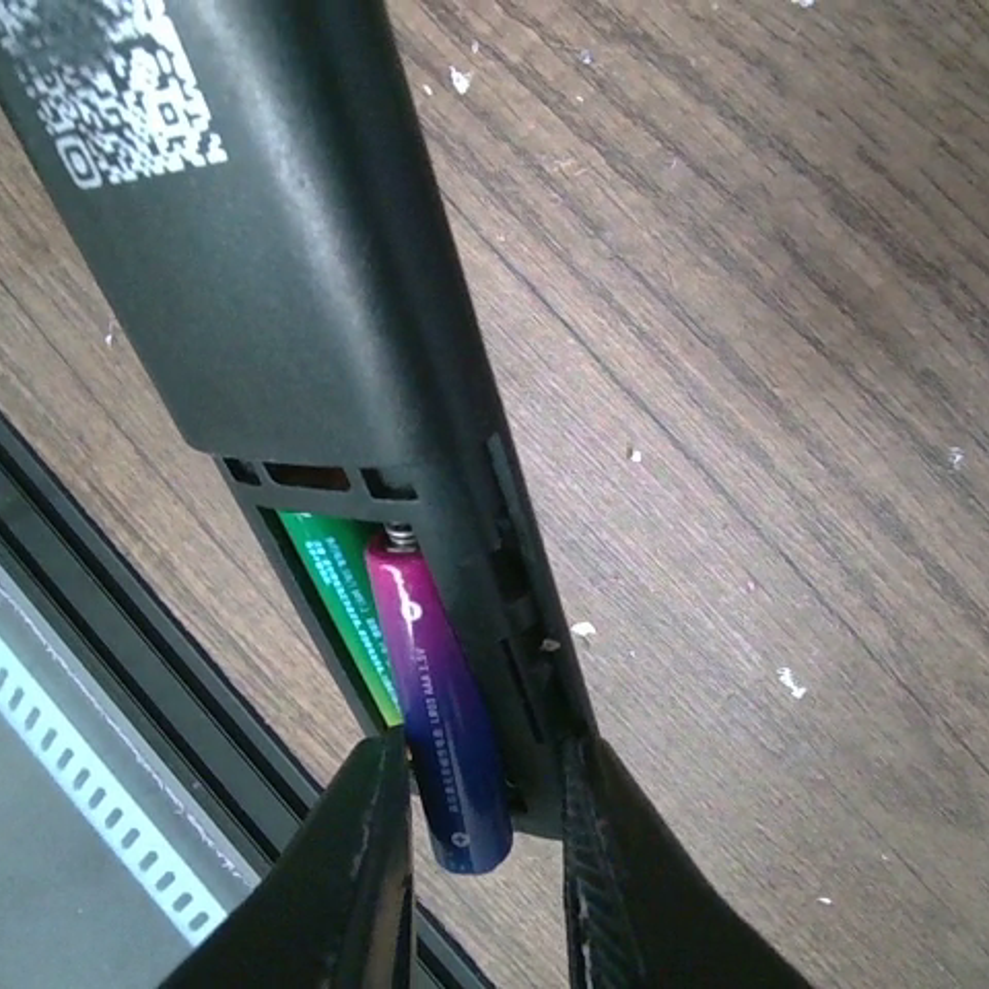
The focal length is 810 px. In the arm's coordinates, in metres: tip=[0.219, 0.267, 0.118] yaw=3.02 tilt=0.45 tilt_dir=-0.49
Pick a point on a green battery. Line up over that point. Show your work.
Green battery: pixel (330, 544)
Where the gripper would land: (520, 784)
Offset right in the picture ≈ -0.017 m
Offset up in the picture ≈ 0.031 m
Picture right, in the arm's axes = (cos(yaw), sin(yaw)) = (cos(3.02), sin(3.02)) = (-0.993, 0.121)
Picture up, in the arm's axes = (-sin(yaw), cos(yaw)) = (-0.121, -0.993)
Move = offset right * picture right + offset up * picture up = -0.017 * (-0.993, 0.121) + 0.031 * (-0.121, -0.993) = (0.013, -0.033) m
Target = tip + move = (0.219, 0.267) + (0.013, -0.033) = (0.232, 0.234) m
Length of the move = sqrt(0.013^2 + (-0.033)^2) = 0.035 m
Already lined up (within 0.02 m)? 0.035 >= 0.02, so no
